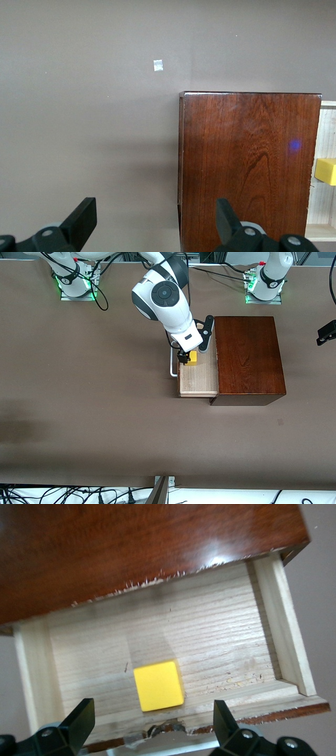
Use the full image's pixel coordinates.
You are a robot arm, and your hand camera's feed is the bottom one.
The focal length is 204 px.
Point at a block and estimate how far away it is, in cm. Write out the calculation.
Position in the image: (157, 685)
Edge pixels: (155, 663), (164, 708)
Apparent size = sqrt((164 - 155)^2 + (708 - 663)^2) = 46 px
Actual size: about 5.1 cm
Distance = focal length * actual size / apparent size = 204 * 5.1 / 46 = 22.6 cm
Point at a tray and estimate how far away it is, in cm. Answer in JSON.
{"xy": [221, 641], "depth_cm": 27.2}
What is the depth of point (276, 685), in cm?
23.9
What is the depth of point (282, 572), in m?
0.221
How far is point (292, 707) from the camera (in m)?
0.198
